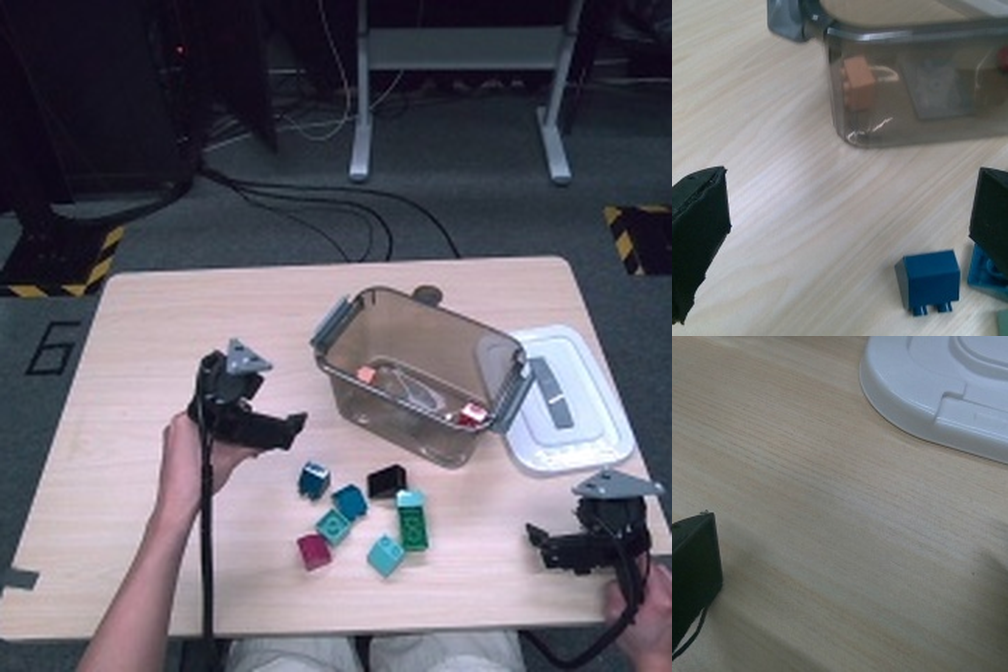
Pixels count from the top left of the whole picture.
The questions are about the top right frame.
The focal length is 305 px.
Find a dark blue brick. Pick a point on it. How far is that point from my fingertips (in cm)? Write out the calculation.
Where the fingertips would meet: at (848, 188), depth ≈ 11.4 cm
Dark blue brick: at (929, 279), depth ≈ 17.9 cm
Ahead = object depth − fingertip depth = 17.9 − 11.4 = 6.5 cm
Right of the fingertips ≈ 5.3 cm
Down from the fingertips ≈ 5.8 cm
Total distance = √(ahead² + right² + down²) = √(6.5² + 5.3² + 5.8²) = 10.2 cm
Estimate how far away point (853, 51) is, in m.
0.137
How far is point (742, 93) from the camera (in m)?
0.290
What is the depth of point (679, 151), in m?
0.263
